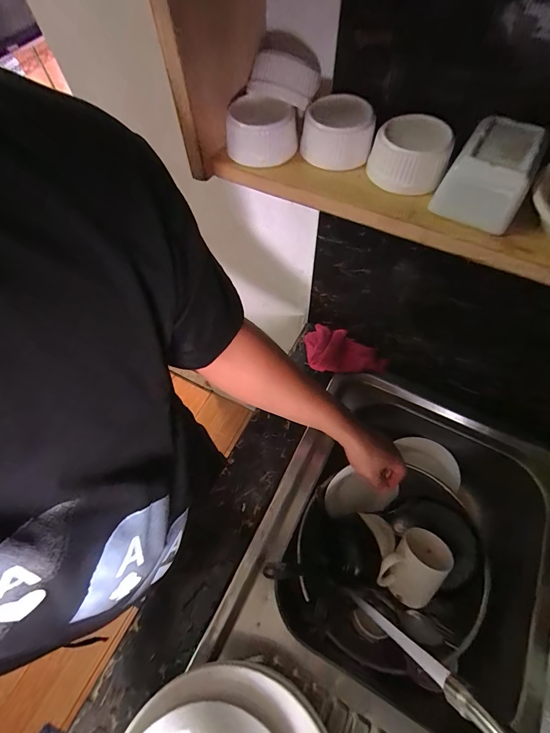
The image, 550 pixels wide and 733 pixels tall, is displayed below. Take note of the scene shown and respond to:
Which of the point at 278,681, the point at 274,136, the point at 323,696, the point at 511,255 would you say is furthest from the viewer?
the point at 323,696

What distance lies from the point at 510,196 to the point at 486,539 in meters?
0.54

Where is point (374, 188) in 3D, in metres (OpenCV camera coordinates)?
(0.090, -0.161, 0.301)

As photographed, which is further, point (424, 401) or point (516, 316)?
point (424, 401)

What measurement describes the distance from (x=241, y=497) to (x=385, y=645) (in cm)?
31.8

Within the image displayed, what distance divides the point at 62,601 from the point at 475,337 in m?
0.57

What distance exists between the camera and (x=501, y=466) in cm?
54.7

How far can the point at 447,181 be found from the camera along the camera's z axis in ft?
0.88

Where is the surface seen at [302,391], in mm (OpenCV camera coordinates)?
(37, 34, 451)

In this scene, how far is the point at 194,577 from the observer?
478 mm

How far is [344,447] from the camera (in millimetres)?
467

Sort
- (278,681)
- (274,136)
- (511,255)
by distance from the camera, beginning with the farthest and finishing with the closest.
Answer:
(278,681) → (274,136) → (511,255)

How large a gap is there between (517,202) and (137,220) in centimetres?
27.8

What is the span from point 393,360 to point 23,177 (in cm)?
57.4

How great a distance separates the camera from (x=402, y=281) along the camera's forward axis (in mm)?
463

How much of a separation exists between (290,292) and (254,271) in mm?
79

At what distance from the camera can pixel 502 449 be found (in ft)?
1.77

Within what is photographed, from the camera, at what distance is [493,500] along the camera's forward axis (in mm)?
558

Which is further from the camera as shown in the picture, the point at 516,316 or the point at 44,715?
the point at 44,715

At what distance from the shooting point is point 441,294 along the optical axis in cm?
45.2

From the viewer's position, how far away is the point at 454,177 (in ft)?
0.87

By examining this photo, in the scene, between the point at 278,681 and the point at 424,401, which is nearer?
the point at 278,681

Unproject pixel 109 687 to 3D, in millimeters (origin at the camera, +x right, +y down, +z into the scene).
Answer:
(-208, 403, 420)
